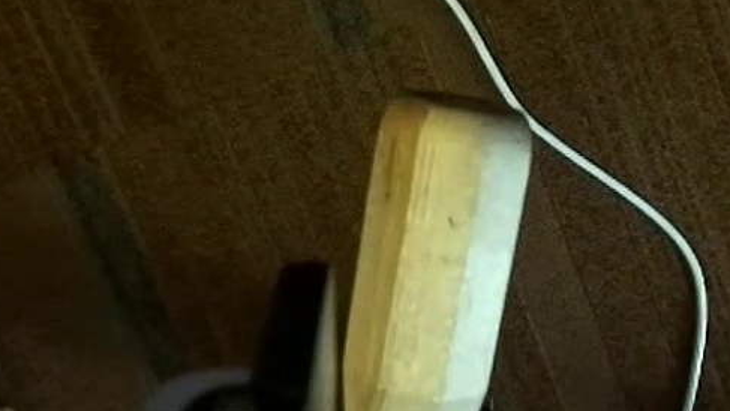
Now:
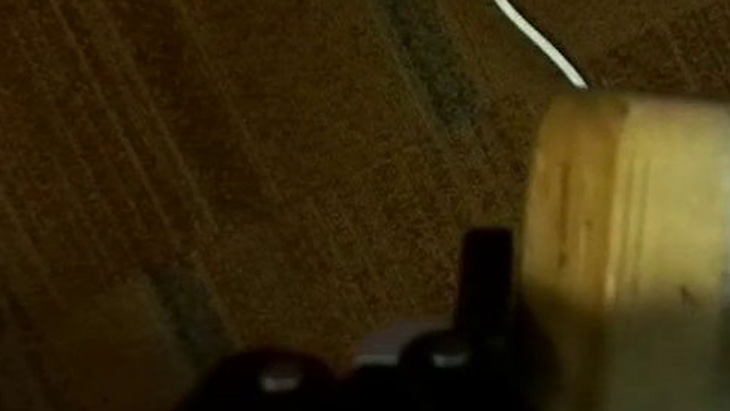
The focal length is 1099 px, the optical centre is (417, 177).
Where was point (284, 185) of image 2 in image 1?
[187, 93]
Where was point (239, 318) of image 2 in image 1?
[139, 212]
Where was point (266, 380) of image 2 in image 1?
on the gripper
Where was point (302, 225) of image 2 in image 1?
[202, 131]
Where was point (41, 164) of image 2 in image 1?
out of view
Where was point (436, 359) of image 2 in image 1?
on the gripper
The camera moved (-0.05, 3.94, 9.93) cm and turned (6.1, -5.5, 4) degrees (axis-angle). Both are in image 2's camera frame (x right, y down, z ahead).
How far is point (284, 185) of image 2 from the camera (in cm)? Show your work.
Match in image 1: (187, 93)
Lens distortion: small
Without the rotation = (187, 93) rotated by (-6.1, 5.5, -4) degrees = (294, 223)
Parallax in y = 223 - 185 = 38 px
Pixels from centre = 223 - 177 = 46 px
Depth = (focal length × move down - pixels from centre × move ahead) / parallax = (1099 × 3.94 - 46 × 9.93) / 38 = (4330.06 - 456.78) / 38 = 3873.28 / 38 = 101.9 cm
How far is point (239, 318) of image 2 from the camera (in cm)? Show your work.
Match in image 1: (139, 212)
Lens distortion: small
Without the rotation = (139, 212) rotated by (-6.1, 5.5, -4) degrees = (254, 344)
Parallax in y = 344 - 318 = 26 px
Pixels from centre = 344 - 177 = 167 px
Depth = (focal length × move down - pixels from centre × move ahead) / parallax = (1099 × 3.94 - 167 × 9.93) / 26 = (4330.06 - 1658.31) / 26 = 2671.75 / 26 = 102.8 cm
